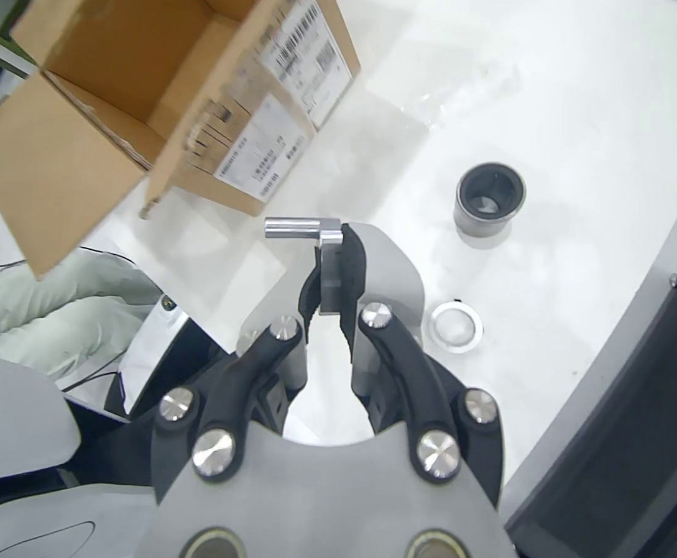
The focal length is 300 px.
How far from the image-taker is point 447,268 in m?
0.303

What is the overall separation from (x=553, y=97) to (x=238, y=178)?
341mm

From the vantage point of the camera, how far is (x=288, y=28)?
23.3 centimetres

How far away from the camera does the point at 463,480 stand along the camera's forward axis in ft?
0.191

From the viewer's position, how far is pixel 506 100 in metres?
0.286

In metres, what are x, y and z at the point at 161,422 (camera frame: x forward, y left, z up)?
(0.070, 0.042, -0.034)

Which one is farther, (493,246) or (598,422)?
(598,422)

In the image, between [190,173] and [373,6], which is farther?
[373,6]

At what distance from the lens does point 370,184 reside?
0.336 m

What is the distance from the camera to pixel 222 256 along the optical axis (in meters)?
0.404

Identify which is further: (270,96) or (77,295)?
(77,295)

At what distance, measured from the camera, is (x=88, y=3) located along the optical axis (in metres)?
0.308

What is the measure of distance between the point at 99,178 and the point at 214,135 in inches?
4.08

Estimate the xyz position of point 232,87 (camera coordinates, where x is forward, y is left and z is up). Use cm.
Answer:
(23.3, 9.3, 16.2)

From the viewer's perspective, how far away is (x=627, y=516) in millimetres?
638

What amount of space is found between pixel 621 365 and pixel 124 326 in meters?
1.310

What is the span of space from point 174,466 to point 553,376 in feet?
1.024
